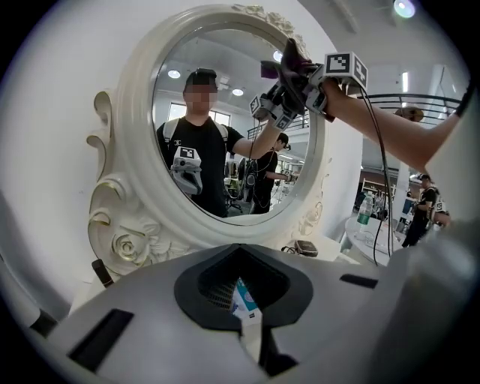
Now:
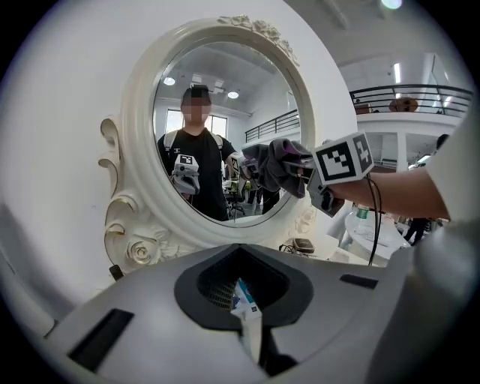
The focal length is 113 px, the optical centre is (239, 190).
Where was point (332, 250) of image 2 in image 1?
[335, 255]
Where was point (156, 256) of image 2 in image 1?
[144, 253]
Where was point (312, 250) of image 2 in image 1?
[315, 254]
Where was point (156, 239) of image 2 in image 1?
[145, 233]
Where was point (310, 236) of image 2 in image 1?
[313, 239]
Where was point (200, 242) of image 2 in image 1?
[197, 240]
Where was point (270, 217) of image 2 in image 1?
[273, 217]
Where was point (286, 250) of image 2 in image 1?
[289, 252]
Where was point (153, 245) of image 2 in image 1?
[141, 240]
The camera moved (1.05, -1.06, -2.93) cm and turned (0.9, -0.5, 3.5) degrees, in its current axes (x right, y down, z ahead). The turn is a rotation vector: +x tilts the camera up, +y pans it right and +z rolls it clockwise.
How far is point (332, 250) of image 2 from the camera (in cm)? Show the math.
In image 1: (335, 255)
Lens distortion: too large to triangulate
Depth by eye ≈ 32.3 cm
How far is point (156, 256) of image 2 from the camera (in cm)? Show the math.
In image 1: (144, 253)
Lens distortion: too large to triangulate
Depth by eye ≈ 16.1 cm
